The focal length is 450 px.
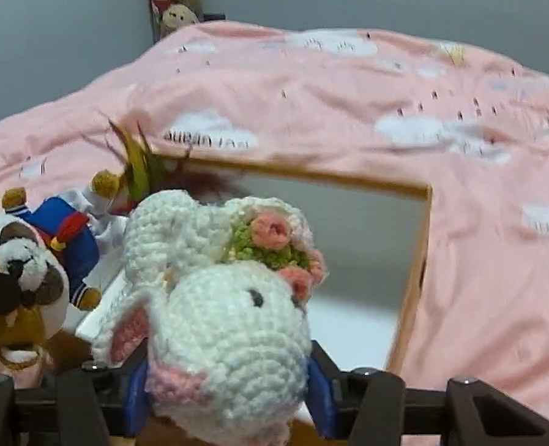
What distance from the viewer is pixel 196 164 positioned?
43.9 centimetres

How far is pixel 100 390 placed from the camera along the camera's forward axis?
0.092 meters

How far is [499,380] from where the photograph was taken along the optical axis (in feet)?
1.043

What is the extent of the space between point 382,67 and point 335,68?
175 mm

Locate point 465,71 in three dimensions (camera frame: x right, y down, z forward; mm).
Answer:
(464, -363, 996)

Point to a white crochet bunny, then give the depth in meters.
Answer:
[234,325], 0.115 meters

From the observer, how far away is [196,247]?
14.6cm

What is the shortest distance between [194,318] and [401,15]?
2175 mm

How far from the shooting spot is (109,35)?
1.974 metres

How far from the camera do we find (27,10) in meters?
1.480

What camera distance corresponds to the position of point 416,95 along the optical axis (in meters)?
0.790

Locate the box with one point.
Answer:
[414, 270]

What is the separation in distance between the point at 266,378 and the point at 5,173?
25.26 inches

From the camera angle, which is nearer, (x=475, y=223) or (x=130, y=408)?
(x=130, y=408)

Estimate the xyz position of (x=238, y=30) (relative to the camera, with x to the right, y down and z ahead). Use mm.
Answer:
(-96, -560, 1250)

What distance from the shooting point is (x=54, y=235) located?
0.732ft

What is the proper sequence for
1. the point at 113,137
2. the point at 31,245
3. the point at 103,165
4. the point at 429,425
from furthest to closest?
the point at 113,137 > the point at 103,165 > the point at 31,245 > the point at 429,425

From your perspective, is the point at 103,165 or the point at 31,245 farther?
the point at 103,165

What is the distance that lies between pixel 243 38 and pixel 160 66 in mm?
299
